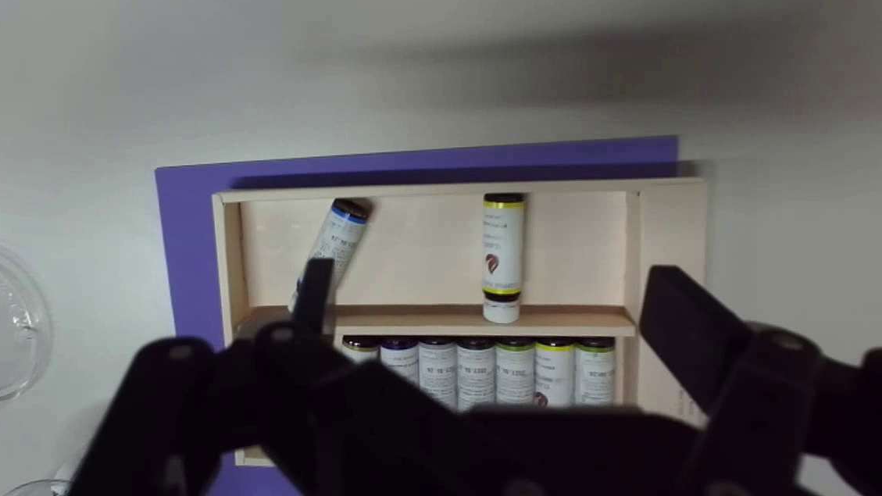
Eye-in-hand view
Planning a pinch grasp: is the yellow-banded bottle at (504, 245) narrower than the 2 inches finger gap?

Yes

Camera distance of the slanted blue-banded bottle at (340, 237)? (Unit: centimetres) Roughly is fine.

The slanted blue-banded bottle at (340, 237) sits about 34 centimetres away.

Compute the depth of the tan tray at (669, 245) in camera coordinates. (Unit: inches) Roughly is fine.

That's 13 inches.

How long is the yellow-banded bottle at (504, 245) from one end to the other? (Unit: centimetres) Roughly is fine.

Maybe 8 centimetres.

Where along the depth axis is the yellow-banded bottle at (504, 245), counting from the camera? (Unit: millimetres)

The yellow-banded bottle at (504, 245) sits about 337 millimetres away.

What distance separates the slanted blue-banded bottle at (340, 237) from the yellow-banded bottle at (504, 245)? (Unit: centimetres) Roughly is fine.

About 10 centimetres.

